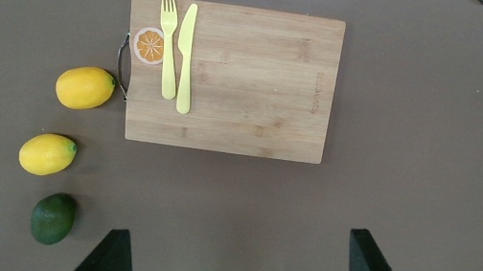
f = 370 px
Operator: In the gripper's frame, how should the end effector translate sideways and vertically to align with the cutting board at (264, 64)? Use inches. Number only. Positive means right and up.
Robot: 0.4, 3.0
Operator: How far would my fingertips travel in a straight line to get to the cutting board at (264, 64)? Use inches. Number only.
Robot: 17.3
